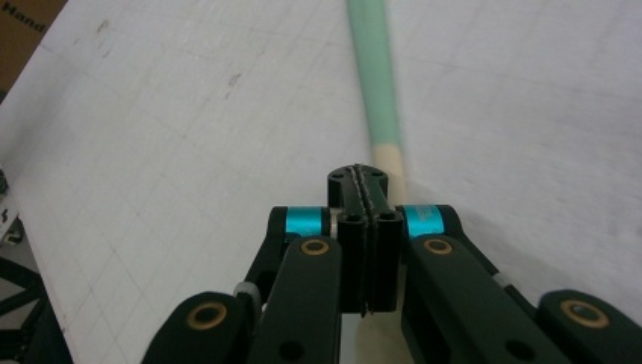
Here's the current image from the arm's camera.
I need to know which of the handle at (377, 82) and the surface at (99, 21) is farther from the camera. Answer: My answer is the surface at (99, 21).
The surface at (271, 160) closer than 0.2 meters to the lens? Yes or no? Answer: yes
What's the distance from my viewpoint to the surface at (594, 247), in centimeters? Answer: Estimated at 7.8 centimeters.
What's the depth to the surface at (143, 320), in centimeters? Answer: About 14.6 centimeters from the camera.
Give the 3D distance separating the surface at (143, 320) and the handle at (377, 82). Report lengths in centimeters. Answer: Just about 14.4 centimeters.
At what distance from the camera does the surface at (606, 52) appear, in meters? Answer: 0.091 meters or so.
